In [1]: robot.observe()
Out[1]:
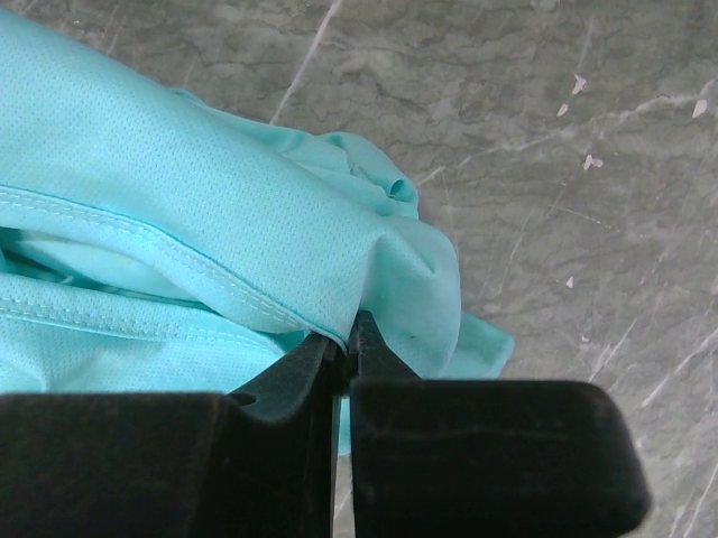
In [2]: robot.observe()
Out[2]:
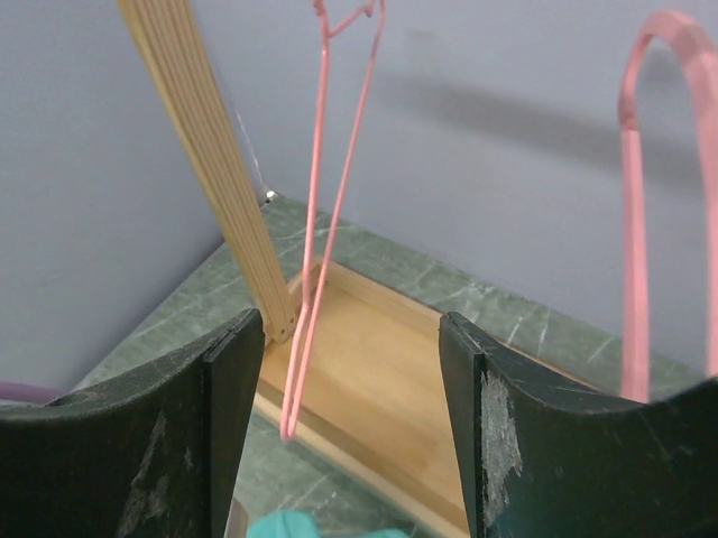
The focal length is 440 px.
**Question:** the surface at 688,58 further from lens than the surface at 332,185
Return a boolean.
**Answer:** False

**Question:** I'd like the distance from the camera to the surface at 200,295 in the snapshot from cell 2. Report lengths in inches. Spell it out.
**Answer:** Twenty-nine inches.

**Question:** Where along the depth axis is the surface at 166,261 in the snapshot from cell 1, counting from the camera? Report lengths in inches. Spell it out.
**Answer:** Five inches.

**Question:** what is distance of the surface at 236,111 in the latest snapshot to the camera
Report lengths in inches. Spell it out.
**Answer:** Thirty inches.

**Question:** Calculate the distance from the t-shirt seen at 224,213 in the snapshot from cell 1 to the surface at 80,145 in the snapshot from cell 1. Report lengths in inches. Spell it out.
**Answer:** Two inches.

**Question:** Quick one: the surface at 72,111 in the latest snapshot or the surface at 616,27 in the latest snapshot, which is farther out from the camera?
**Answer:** The surface at 72,111 in the latest snapshot.

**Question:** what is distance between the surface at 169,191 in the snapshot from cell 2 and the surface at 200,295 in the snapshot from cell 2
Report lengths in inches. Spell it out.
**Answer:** Seven inches.

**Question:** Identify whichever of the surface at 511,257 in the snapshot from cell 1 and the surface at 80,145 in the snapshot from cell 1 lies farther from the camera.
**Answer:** The surface at 511,257 in the snapshot from cell 1.

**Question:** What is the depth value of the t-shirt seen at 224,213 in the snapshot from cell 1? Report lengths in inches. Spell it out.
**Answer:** Five inches.

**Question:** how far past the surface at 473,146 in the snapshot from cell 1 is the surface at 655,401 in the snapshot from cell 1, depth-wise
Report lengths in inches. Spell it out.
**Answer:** Two inches.

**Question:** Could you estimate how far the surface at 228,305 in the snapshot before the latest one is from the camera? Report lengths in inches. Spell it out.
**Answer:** Five inches.

